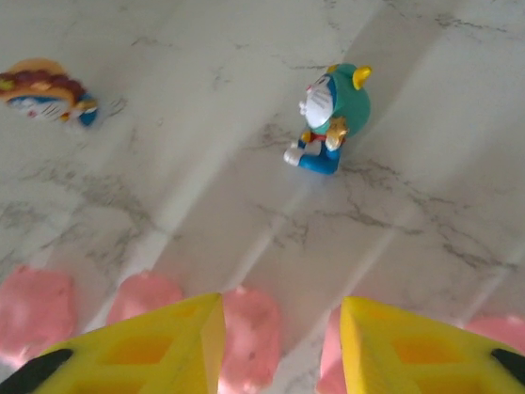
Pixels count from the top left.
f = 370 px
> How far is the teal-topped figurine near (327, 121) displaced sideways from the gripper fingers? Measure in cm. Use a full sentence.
The side offset from the fingertips to the teal-topped figurine near (327, 121) works out to 1.8 centimeters right.
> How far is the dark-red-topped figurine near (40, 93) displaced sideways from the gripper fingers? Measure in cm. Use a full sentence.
The side offset from the fingertips to the dark-red-topped figurine near (40, 93) works out to 10.6 centimeters left.
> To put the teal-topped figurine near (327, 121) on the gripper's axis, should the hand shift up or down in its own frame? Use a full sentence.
To aim directly at the teal-topped figurine near (327, 121), the end effector must shift, in its own frame, up.
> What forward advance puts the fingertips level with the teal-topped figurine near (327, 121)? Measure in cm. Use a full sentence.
Along where the gripper points, the separation between its tips and the teal-topped figurine near (327, 121) is 7.4 centimeters.
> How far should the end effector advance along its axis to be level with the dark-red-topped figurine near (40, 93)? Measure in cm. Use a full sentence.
Measured along the approach axis, the fingertips are short of the dark-red-topped figurine near (40, 93) by 8.9 centimeters.
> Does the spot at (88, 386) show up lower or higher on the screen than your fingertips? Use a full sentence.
In the image, the spot at (88, 386) appears lower than the fingertips.
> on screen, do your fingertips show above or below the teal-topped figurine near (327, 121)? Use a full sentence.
In the photo, the fingertips are below the teal-topped figurine near (327, 121).
